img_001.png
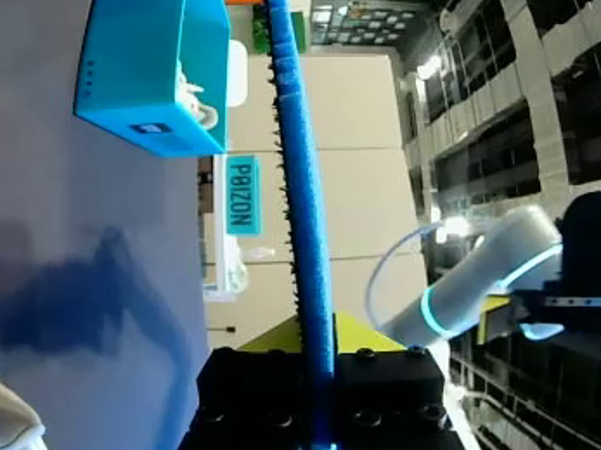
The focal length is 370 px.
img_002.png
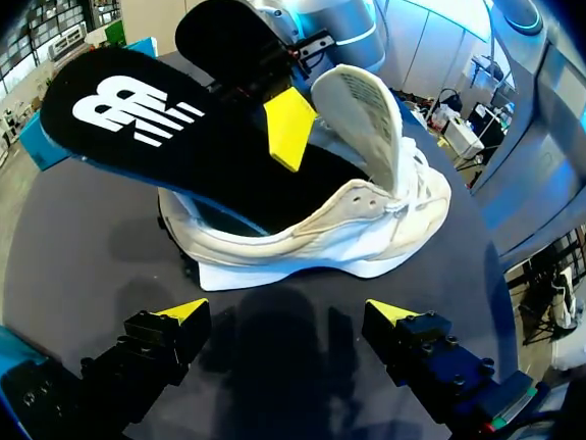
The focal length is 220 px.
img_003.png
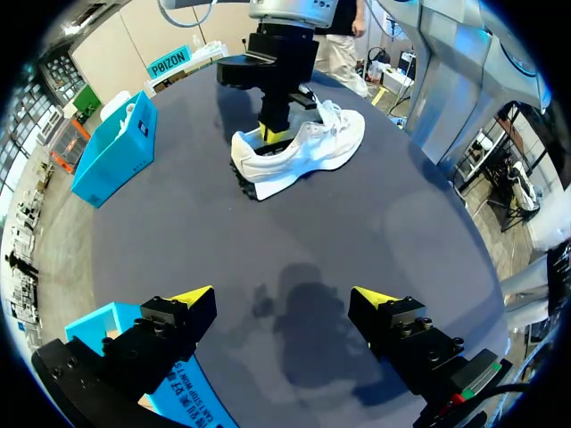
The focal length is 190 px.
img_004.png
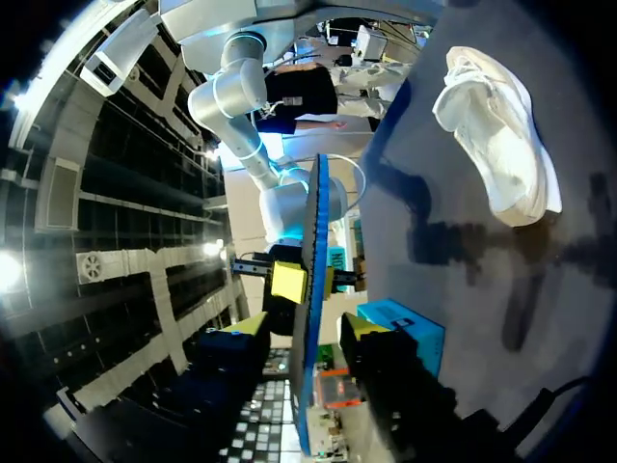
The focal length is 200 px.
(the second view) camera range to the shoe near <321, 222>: 0.12 metres
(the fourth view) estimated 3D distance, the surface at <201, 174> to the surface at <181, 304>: 4.29 metres
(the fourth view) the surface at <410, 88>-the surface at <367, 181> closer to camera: the surface at <410, 88>
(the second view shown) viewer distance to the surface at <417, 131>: 0.35 metres
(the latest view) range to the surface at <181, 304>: 4.95 metres
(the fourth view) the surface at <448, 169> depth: 0.33 metres
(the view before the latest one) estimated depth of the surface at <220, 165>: 0.39 metres
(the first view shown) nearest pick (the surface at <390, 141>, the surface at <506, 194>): the surface at <390, 141>
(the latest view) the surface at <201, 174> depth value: 6.09 metres
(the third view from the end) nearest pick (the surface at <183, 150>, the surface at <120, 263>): the surface at <183, 150>
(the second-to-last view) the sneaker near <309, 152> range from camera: 0.29 metres
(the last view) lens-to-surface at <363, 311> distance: 0.64 metres
